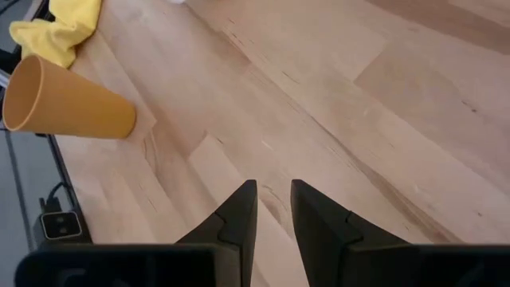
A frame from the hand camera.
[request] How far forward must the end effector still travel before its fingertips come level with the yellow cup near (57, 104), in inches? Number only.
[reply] 6.9
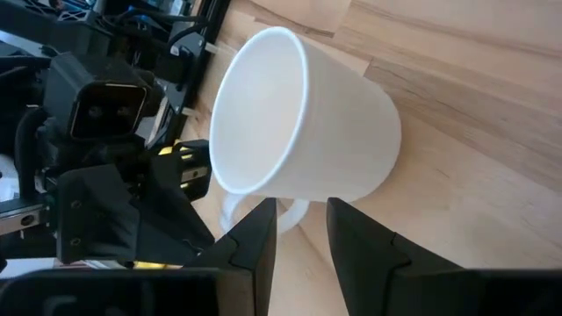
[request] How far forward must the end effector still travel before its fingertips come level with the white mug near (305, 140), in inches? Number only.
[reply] 0.7
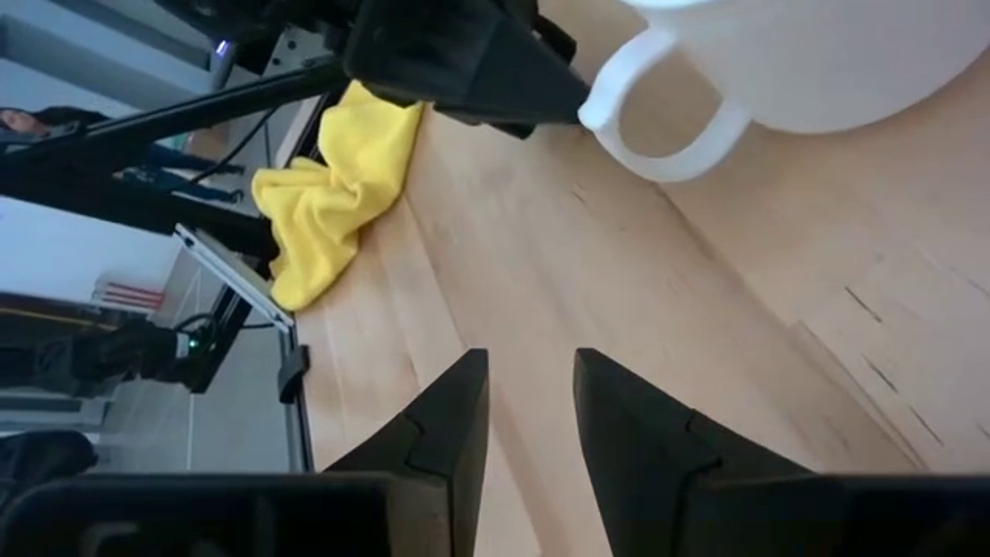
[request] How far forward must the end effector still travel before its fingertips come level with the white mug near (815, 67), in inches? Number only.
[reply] 1.9
